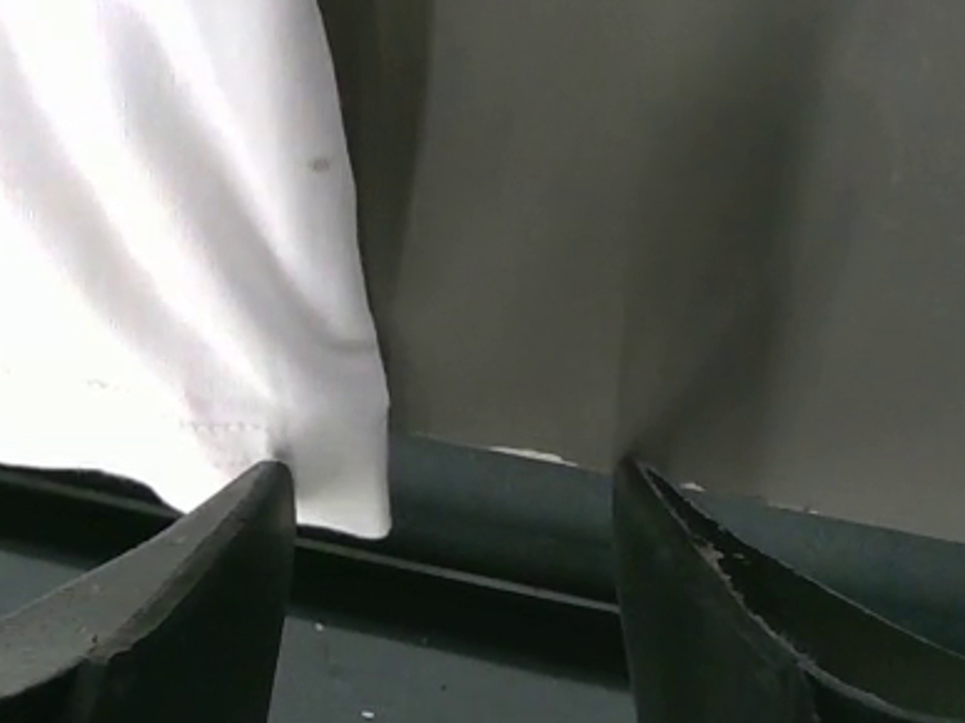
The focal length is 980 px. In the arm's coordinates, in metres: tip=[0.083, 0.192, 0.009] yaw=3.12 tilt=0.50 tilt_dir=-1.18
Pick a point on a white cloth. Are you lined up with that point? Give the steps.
White cloth: pixel (18, 190)
Where the gripper would land: (458, 463)
Offset right in the picture ~ -0.062 m
Offset up in the picture ~ 0.042 m
Picture right, in the arm's axes = (cos(yaw), sin(yaw)) = (cos(3.12), sin(3.12)) = (-1.000, 0.022)
Picture up, in the arm's axes = (-sin(yaw), cos(yaw)) = (-0.022, -1.000)
Move = offset right * picture right + offset up * picture up = -0.062 * (-1.000, 0.022) + 0.042 * (-0.022, -1.000) = (0.061, -0.043) m
New position = tip + move = (0.083, 0.192) + (0.061, -0.043) = (0.144, 0.149) m
Length of the move = sqrt(0.061**2 + (-0.043)**2) = 0.075 m
Lined up (within 0.02 m)? 0.075 >= 0.02, so no
